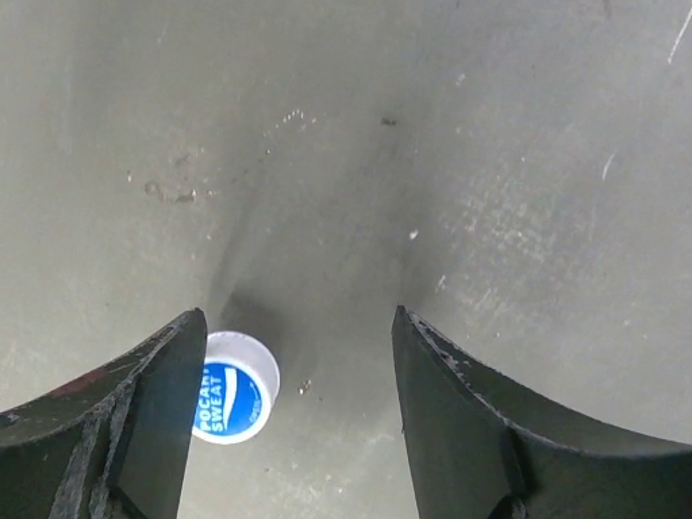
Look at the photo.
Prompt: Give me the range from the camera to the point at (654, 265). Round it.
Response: 0.15 metres.

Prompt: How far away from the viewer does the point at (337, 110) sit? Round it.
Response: 0.14 metres.

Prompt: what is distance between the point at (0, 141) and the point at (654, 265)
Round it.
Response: 0.19 metres.

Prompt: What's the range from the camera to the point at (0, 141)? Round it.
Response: 0.15 metres.

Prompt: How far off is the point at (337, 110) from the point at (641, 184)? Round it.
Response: 0.08 metres.

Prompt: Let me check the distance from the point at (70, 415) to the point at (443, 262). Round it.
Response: 0.11 metres.

